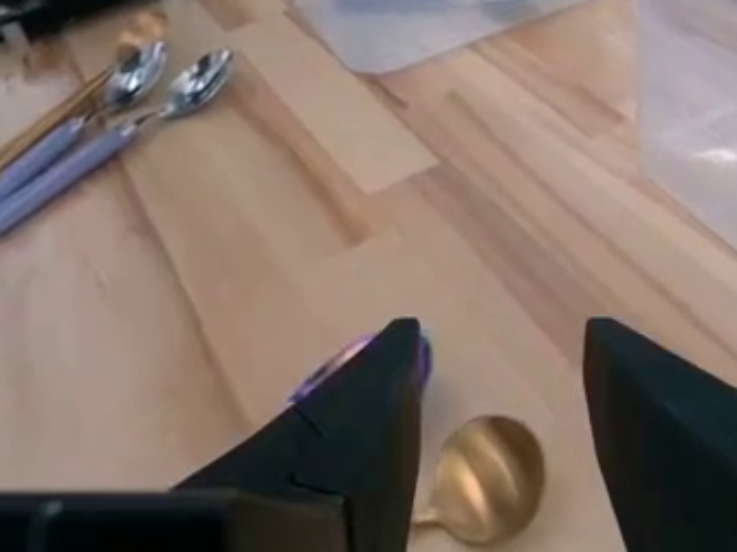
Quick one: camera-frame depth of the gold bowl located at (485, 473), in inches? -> 8.6
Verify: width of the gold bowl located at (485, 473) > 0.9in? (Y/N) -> Y
